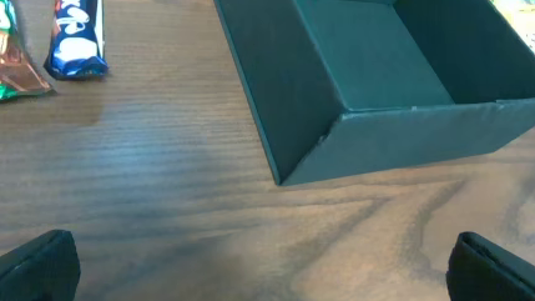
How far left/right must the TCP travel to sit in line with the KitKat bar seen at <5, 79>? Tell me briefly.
Roughly 13.0 centimetres to the left.
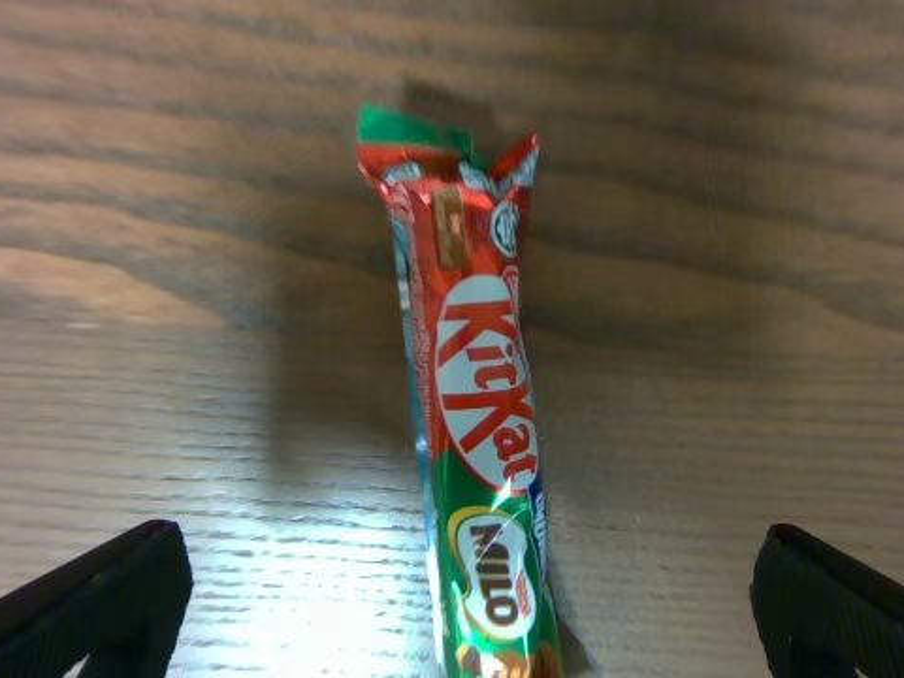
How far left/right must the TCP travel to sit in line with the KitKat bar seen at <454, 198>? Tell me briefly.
Roughly 0.1 centimetres to the left.
